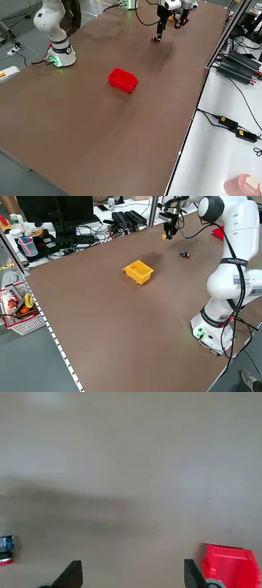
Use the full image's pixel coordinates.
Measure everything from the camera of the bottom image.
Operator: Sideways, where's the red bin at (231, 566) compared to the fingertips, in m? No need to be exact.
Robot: Right 0.23 m.
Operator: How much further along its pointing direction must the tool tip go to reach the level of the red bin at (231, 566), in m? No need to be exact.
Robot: ~0.28 m.
